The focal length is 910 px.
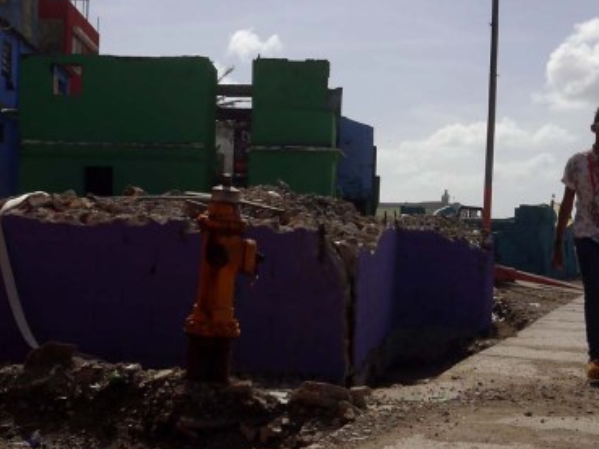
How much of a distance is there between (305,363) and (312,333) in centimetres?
20

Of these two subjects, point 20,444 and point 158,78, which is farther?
point 158,78

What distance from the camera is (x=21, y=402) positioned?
16.8 feet

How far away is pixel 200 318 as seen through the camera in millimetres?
4268

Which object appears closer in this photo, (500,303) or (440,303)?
(440,303)

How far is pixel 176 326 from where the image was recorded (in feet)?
19.4

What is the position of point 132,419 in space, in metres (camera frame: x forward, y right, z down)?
(4.82, -0.88, 1.03)

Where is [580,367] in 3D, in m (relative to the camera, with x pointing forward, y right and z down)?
(5.99, 1.86, 0.94)

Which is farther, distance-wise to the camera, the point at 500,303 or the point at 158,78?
the point at 158,78

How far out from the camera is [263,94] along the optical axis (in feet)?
80.5

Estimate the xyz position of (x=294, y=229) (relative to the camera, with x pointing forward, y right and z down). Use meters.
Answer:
(5.85, -0.03, 0.03)

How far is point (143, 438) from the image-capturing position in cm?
468

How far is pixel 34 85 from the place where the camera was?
76.0 ft

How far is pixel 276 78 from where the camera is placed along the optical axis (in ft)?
80.2

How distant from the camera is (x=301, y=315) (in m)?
5.80

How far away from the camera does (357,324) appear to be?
6180 mm

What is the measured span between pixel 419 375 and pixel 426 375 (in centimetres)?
17

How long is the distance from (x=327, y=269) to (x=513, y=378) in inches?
52.1

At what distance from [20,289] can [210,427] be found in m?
2.26

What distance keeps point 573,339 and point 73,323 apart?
161 inches

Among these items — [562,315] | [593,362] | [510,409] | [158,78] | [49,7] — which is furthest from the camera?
[49,7]

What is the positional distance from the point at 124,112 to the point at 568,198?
18.5 metres

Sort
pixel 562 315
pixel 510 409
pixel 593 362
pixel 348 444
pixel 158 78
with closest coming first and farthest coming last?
pixel 348 444, pixel 510 409, pixel 593 362, pixel 562 315, pixel 158 78
